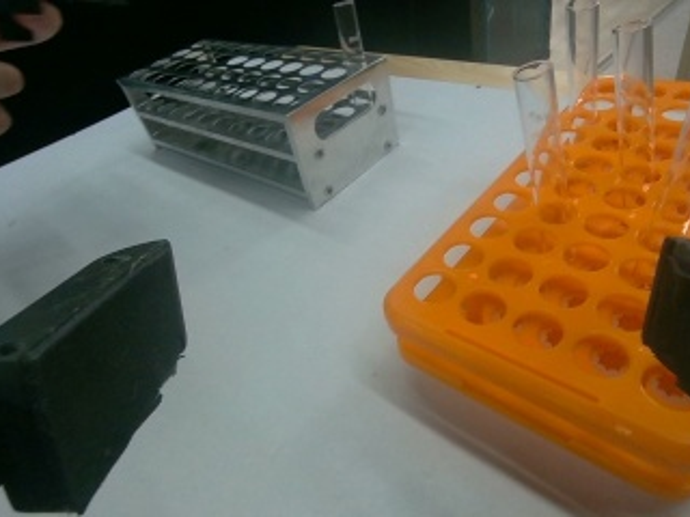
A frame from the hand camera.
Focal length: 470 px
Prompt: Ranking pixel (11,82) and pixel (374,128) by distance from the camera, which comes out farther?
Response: Pixel (374,128).

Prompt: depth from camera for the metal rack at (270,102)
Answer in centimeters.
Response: 32.2 cm.

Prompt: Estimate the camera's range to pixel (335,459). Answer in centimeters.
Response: 19.8 cm.

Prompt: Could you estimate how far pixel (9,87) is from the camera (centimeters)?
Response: 29.4 cm.

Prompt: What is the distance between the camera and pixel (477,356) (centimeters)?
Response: 16.4 cm.

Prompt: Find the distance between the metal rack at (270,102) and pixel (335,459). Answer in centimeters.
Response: 23.2 cm.

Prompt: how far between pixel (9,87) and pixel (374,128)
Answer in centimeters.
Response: 23.2 cm.

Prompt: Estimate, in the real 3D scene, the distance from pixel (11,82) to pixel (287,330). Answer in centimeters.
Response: 22.4 cm.

